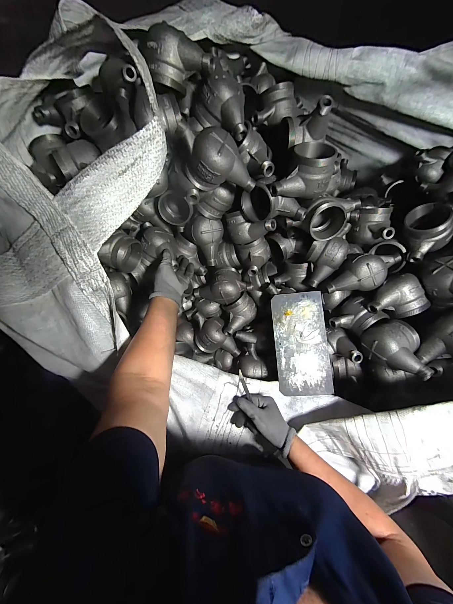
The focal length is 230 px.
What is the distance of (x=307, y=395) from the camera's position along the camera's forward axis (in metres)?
0.54

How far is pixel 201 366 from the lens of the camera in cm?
51.0

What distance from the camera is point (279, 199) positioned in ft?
1.59

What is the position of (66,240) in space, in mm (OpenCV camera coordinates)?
(-238, -91, 348)

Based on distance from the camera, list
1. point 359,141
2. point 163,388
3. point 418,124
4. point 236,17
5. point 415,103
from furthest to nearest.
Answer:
point 359,141
point 418,124
point 415,103
point 236,17
point 163,388

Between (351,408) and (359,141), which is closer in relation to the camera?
(351,408)

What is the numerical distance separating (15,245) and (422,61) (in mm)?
887

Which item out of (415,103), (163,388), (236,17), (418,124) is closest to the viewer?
(163,388)

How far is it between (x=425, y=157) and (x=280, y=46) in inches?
17.83

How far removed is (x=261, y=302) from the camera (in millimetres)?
646

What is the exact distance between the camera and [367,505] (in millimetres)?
365

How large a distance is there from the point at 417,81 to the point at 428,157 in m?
0.17

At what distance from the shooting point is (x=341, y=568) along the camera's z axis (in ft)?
0.66

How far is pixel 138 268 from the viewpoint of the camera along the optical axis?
580mm

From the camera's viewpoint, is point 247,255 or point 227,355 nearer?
point 247,255

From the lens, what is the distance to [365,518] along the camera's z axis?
35.3 centimetres

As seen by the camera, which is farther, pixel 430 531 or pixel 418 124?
pixel 430 531

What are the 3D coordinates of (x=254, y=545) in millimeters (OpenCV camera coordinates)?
(24, 210, 201)

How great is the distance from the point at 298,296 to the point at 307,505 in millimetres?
404

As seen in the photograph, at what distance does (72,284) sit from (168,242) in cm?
24.8

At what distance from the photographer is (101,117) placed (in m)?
0.44

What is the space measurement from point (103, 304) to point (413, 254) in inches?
25.05

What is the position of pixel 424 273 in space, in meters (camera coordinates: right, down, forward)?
(0.408, -0.060, 0.482)
